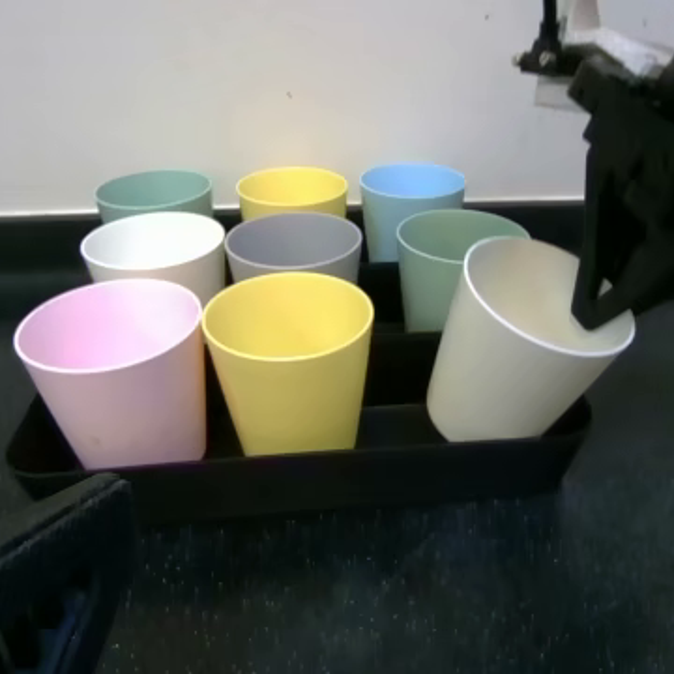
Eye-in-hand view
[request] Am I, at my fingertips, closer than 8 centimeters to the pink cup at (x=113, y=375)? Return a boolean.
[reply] false
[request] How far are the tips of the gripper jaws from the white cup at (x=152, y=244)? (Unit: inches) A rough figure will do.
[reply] about 13 inches
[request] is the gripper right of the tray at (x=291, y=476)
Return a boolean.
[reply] true
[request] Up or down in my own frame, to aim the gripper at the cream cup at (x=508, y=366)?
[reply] down
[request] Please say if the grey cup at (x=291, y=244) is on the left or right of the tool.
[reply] left
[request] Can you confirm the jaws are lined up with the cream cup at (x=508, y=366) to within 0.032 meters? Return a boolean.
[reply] false
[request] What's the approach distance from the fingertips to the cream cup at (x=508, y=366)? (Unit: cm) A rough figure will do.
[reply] about 15 centimeters
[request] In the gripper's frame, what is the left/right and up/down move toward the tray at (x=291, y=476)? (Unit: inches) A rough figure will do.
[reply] 2 inches left and 4 inches down
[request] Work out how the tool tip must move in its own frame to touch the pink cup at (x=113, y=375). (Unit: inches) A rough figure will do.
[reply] 5 inches left, 2 inches down and 5 inches forward
